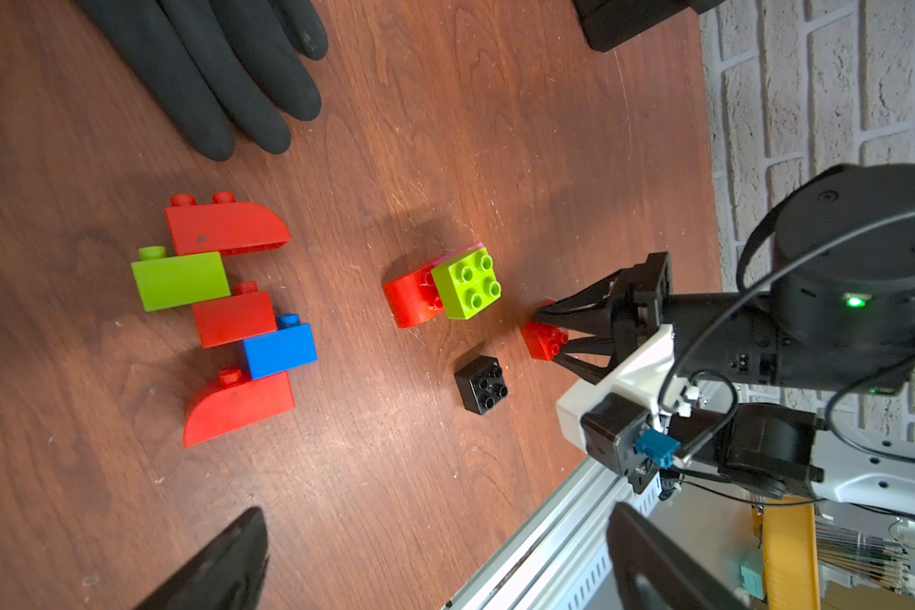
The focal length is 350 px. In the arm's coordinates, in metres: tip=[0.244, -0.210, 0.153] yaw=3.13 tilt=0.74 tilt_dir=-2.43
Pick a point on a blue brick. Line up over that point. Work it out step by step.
Blue brick: pixel (278, 351)
Going straight down, the gripper lands at: (309, 404)
Gap right in the picture ≈ -0.023 m
Gap up in the picture ≈ 0.035 m
Picture right, in the arm's axes = (cos(yaw), sin(yaw)) = (cos(3.13), sin(3.13)) = (-1.000, 0.012)
Picture up, in the arm's axes = (-sin(yaw), cos(yaw)) = (-0.012, -1.000)
Move = gap right × picture right + gap up × picture up = -0.023 × (-1.000, 0.012) + 0.035 × (-0.012, -1.000) = (0.023, -0.035) m
Goal = tip + move = (0.244, -0.210) + (0.023, -0.035) = (0.267, -0.245) m
Distance to move = √(0.023² + (-0.035)²) = 0.042 m
Lined up to begin with (within 0.02 m)? 0.042 ≥ 0.02, so no
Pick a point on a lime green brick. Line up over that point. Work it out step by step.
Lime green brick: pixel (178, 280)
Going straight down, the gripper lands at: (309, 404)
Gap right in the picture ≈ -0.063 m
Gap up in the picture ≈ 0.065 m
Picture right, in the arm's axes = (cos(yaw), sin(yaw)) = (cos(3.13), sin(3.13)) = (-1.000, 0.012)
Picture up, in the arm's axes = (-sin(yaw), cos(yaw)) = (-0.012, -1.000)
Move = gap right × picture right + gap up × picture up = -0.063 × (-1.000, 0.012) + 0.065 × (-0.012, -1.000) = (0.062, -0.066) m
Goal = tip + move = (0.244, -0.210) + (0.062, -0.066) = (0.306, -0.276) m
Distance to move = √(0.062² + (-0.066)²) = 0.091 m
Lined up to begin with (within 0.02 m)? 0.091 ≥ 0.02, so no
